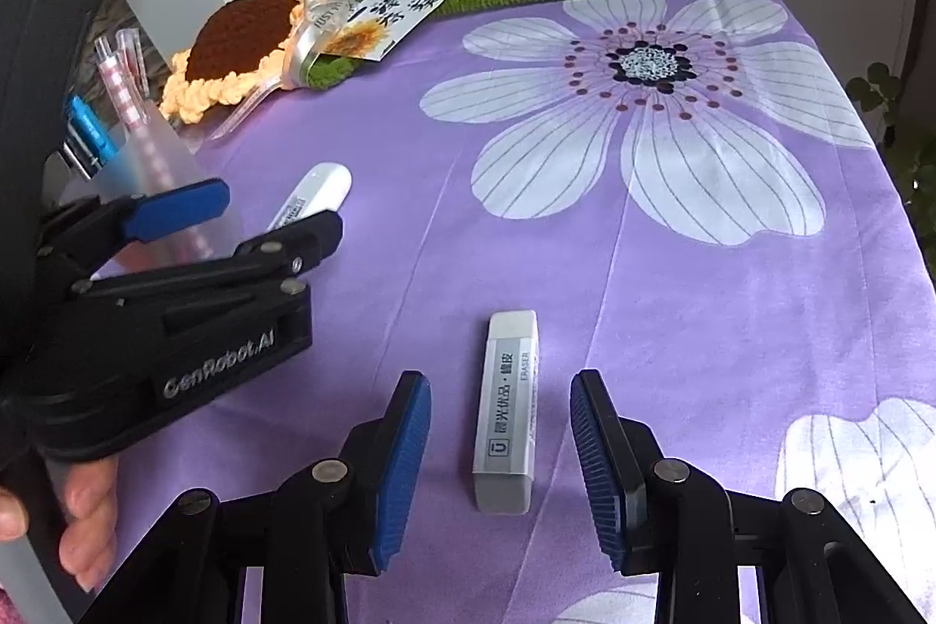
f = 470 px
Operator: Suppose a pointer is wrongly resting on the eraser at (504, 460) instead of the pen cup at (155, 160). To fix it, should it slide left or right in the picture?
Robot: left
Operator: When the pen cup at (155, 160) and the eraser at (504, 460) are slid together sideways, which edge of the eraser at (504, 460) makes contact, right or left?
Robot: left
